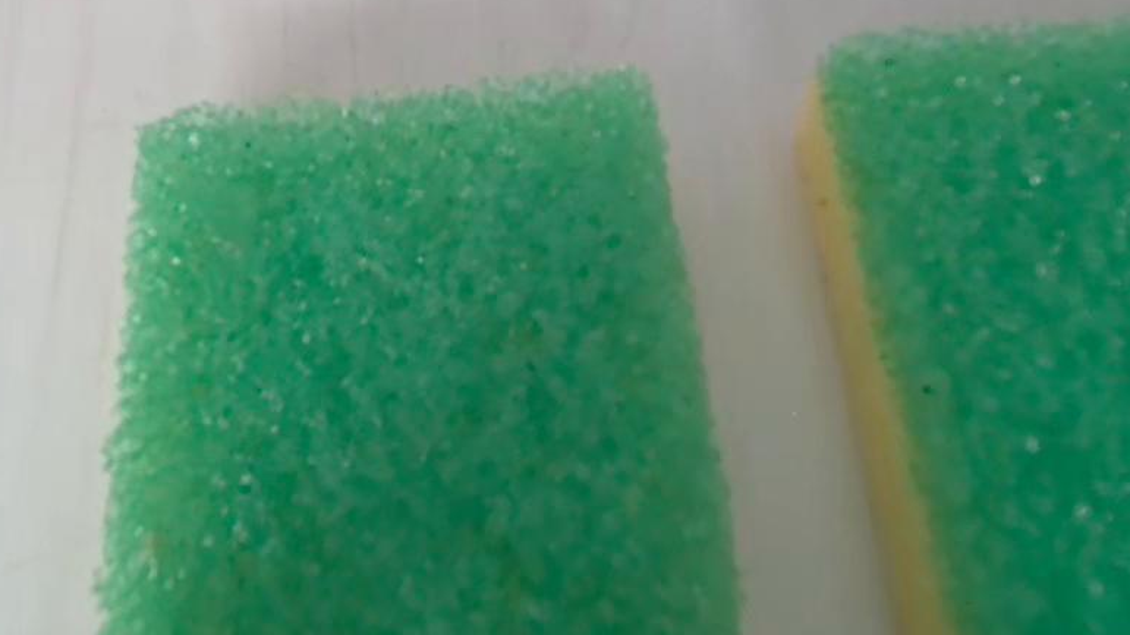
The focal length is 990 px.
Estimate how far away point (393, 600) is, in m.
0.10
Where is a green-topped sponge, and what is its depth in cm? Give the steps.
Location: (406, 430)
Endpoints: (101, 582), (737, 582)
Span in the image = 737 − 101 = 636 px
Physical span ≈ 6.5 cm
Depth = focal length × physical span ÷ span in the image = 990 × 6.5 ÷ 636 = 10.1 cm
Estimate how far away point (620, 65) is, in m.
0.15
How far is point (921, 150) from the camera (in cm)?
11.9
